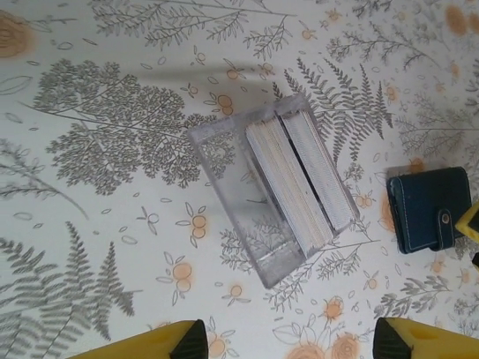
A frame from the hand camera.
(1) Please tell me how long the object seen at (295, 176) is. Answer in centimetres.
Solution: 8.5 cm
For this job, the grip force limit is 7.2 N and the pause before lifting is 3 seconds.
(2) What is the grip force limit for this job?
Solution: The grip force limit is 7.2 N.
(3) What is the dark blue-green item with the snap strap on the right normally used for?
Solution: It is normally used for carrying money and cards.
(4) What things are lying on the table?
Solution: A clear box holding stacks of cards, a dark wallet, and a patterned tablecloth.
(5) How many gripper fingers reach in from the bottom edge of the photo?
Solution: Two.
